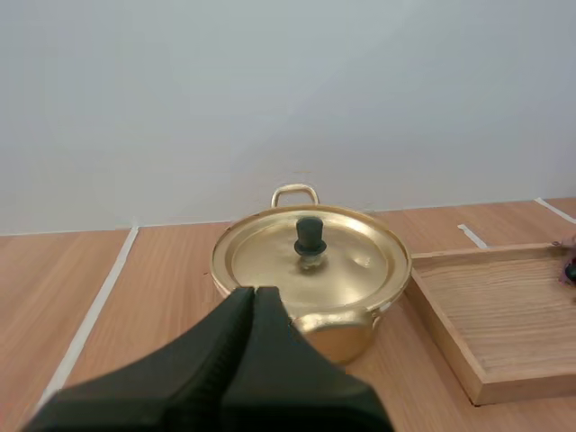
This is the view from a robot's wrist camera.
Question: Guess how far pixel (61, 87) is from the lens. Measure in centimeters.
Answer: Roughly 39.4 cm

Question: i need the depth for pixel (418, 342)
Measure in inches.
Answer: Roughly 12.0 in

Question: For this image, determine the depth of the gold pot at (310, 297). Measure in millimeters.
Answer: Roughly 254 mm

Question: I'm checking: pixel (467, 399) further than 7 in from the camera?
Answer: Yes

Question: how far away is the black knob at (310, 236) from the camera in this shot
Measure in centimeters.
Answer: Roughly 28.6 cm

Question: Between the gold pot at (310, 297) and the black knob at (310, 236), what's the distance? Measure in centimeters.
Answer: Roughly 5.3 cm

